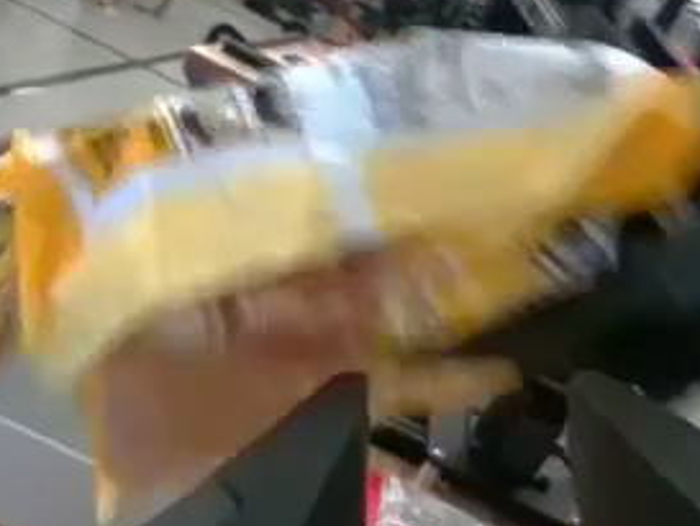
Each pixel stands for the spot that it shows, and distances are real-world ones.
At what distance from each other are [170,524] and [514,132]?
7.9 centimetres

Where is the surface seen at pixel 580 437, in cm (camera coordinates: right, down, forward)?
(2.8, 2.1, 10.0)

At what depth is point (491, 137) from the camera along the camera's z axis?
122 millimetres

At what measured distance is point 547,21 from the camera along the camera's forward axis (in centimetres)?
23.3

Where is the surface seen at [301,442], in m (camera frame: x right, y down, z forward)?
(-0.005, 0.018, 0.082)

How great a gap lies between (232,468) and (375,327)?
0.062 m

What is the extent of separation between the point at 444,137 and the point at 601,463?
5.2 centimetres

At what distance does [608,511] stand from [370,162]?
0.056m

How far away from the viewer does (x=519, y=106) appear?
0.404ft

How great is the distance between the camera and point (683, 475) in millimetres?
74

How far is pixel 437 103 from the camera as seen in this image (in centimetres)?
12.1

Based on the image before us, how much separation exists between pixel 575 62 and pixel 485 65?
0.015m

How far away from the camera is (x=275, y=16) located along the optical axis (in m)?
5.088

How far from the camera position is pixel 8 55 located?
387.6 centimetres

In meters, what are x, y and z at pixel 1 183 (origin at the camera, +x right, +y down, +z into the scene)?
(-0.173, -0.040, 0.426)

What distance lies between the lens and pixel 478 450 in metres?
0.573

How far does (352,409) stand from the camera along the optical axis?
9.1cm
